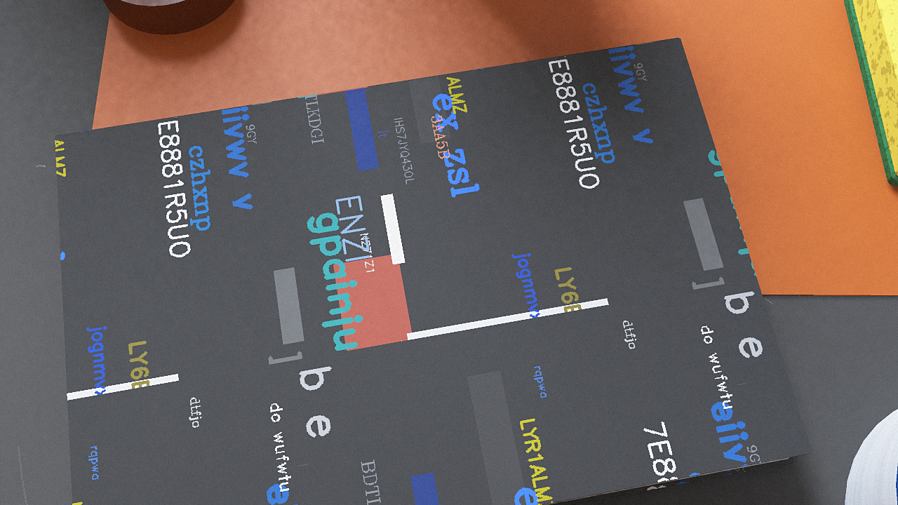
Prompt: How far would I have to move to get from the point at <219, 150> to the book at <418, 296> in a straight line?
Response: 3.5 inches.

Prompt: what depth is the book at <418, 296> at
Response: 13.2 inches.

Prompt: How far from the point at <202, 113> is the point at <567, 72>?
Response: 5.2 inches.

Prompt: What's the distance to the point at <54, 179> from the camera position?
Response: 14.6 inches.

Prompt: I want to know how far the point at <149, 131> is from the camera.
Response: 14.1 inches.

Prompt: distance the point at <447, 460> and the point at <871, 402>
Response: 5.8 inches.

Prompt: How far does the camera sit from the point at <447, 460>?
Response: 12.4 inches.

